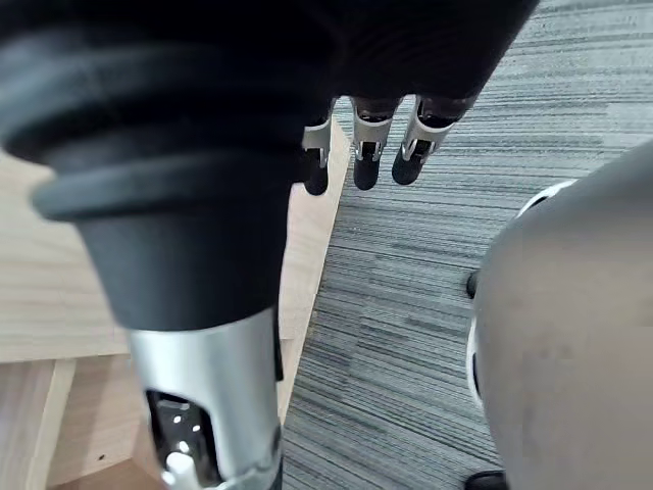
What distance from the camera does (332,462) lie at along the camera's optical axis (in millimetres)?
607

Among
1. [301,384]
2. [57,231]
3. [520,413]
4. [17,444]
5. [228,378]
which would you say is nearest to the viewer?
[228,378]

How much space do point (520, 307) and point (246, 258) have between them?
0.145 metres

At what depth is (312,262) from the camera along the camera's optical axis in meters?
0.654

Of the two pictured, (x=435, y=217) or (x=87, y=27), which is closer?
(x=87, y=27)

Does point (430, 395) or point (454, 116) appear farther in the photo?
point (430, 395)

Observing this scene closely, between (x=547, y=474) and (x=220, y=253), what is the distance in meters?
0.174

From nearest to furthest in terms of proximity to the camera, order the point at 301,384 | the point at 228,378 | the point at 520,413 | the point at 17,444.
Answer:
the point at 228,378, the point at 520,413, the point at 17,444, the point at 301,384

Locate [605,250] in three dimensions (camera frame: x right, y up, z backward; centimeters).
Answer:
(11.4, 0.3, -11.9)

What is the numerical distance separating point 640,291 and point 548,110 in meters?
0.599

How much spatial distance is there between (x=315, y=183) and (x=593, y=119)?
616 millimetres

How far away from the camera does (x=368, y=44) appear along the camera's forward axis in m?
0.064

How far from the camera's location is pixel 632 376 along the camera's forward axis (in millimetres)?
105

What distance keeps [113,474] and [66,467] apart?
90 millimetres

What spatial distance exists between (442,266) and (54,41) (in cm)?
61.0

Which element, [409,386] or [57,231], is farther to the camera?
[409,386]

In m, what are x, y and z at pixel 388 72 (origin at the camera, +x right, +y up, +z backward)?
(0.017, 0.045, -0.075)

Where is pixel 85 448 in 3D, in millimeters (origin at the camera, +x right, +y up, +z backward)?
(-477, -392, -617)

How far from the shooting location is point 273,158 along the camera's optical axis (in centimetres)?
5.8

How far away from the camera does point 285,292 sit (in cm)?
59.0

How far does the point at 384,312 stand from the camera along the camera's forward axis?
616 mm

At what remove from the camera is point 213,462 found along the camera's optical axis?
65 mm

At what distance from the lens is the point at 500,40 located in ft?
0.224
